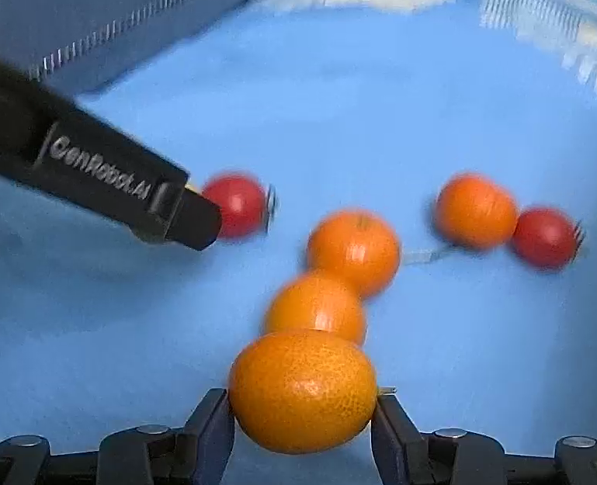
Operator: I want to know how far point (160, 49) is from the camera.
Robot: Point (160, 49) sits about 41.4 cm away.
Operator: Tell me how far into the scene point (452, 108) sits, measured from the camera.
Robot: Approximately 35.9 cm.
Operator: Which has the larger depth value, point (15, 452) or point (95, 287)?
Robot: Probably point (95, 287).
Operator: Estimate the distance between the camera and point (596, 396).
Robot: About 21.6 cm from the camera.
Operator: Camera-to-point (345, 199) range?
Robot: About 29.5 cm.
Operator: What is the depth value of point (530, 362)?
Robot: Its depth is about 23.0 cm.
